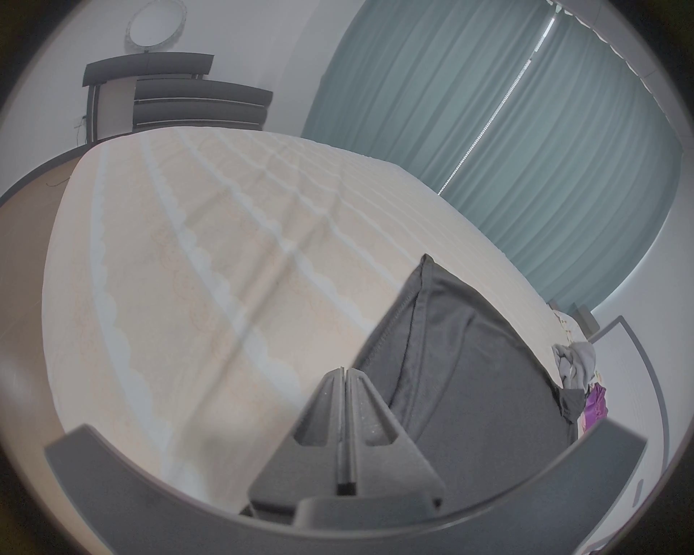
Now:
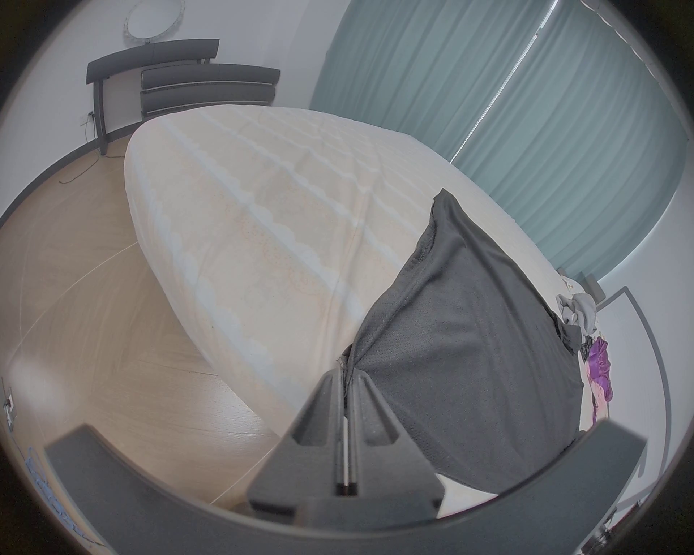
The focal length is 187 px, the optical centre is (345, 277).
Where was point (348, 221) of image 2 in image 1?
[226, 320]
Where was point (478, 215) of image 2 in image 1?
[467, 260]
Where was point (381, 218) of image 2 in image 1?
[299, 301]
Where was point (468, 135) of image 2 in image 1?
[457, 165]
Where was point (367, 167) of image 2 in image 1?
[313, 207]
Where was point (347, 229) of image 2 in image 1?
[218, 339]
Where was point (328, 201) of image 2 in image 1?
[210, 280]
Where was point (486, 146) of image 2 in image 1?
[476, 176]
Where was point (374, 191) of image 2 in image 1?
[306, 248]
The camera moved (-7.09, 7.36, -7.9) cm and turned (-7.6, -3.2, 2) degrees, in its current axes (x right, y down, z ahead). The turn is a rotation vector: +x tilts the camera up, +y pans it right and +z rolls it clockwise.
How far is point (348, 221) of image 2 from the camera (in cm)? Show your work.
Same point in image 1: (226, 320)
Lens distortion: too large to triangulate
Depth by eye ≈ 19.1 cm
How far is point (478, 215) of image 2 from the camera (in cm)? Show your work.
Same point in image 1: (467, 260)
Lens distortion: too large to triangulate
Depth by eye ≈ 44.0 cm
